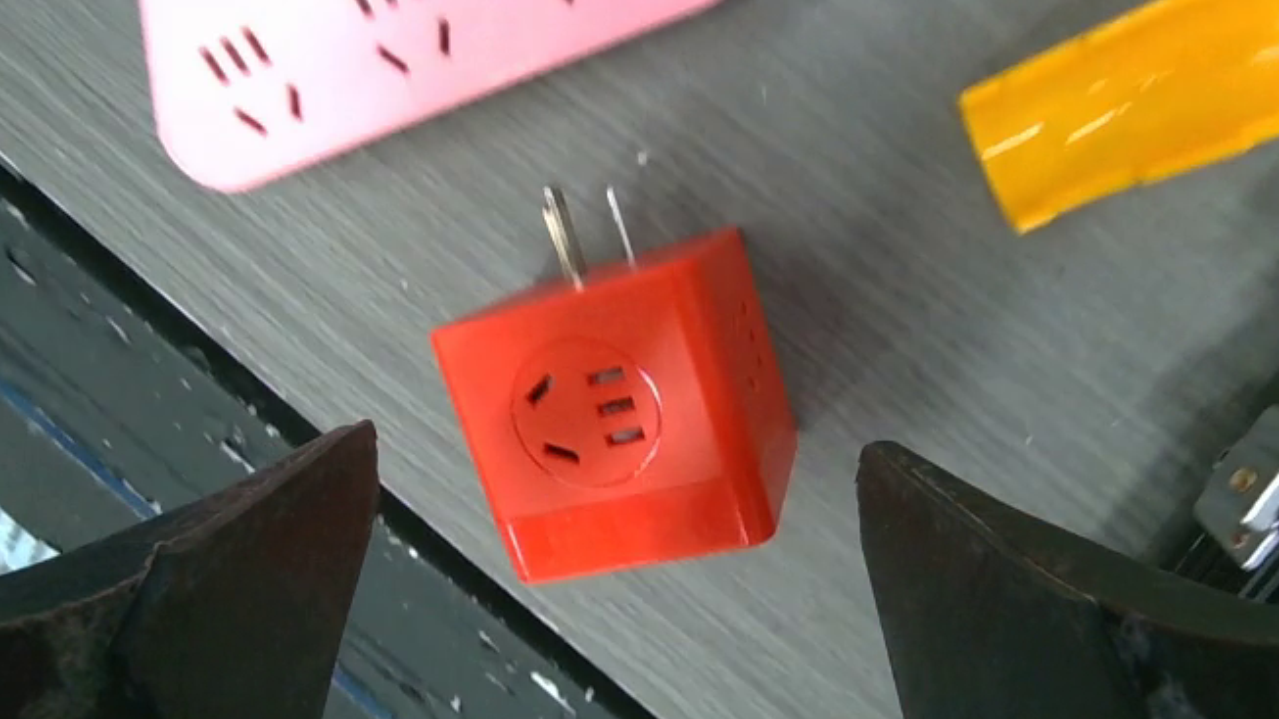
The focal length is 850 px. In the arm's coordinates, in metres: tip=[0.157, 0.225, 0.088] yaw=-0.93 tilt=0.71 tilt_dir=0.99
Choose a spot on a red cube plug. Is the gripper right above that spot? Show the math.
Red cube plug: at (619, 410)
Going straight down, the gripper lands at: (639, 424)
Offset right in the picture ≈ -0.005 m
Offset up in the picture ≈ 0.002 m
Picture right, in the arm's axes = (cos(yaw), sin(yaw)) = (cos(-0.93), sin(-0.93)) = (0.598, -0.802)
Picture up, in the arm's axes = (-sin(yaw), cos(yaw)) = (0.802, 0.598)
Move = offset right × picture right + offset up × picture up = -0.005 × (0.598, -0.802) + 0.002 × (0.802, 0.598) = (-0.001, 0.005) m
Goal = tip + move = (0.157, 0.225) + (-0.001, 0.005) = (0.156, 0.230) m
Length of the move = √((-0.001)² + 0.005²) = 0.005 m
Lined up (within 0.02 m)? 0.005 < 0.02, so yes
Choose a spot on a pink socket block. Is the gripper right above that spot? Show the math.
Pink socket block: at (424, 0)
Going straight down, the gripper lands at: (639, 424)
Offset right in the picture ≈ -0.054 m
Offset up in the picture ≈ 0.083 m
Picture right, in the arm's axes = (cos(yaw), sin(yaw)) = (cos(-0.93), sin(-0.93)) = (0.598, -0.802)
Picture up, in the arm's axes = (-sin(yaw), cos(yaw)) = (0.802, 0.598)
Move = offset right × picture right + offset up × picture up = -0.054 × (0.598, -0.802) + 0.083 × (0.802, 0.598) = (0.034, 0.093) m
Goal = tip + move = (0.157, 0.225) + (0.034, 0.093) = (0.191, 0.318) m
Length of the move = √(0.034² + 0.093²) = 0.099 m
Lined up (within 0.02 m)? 0.099 ≥ 0.02, so no
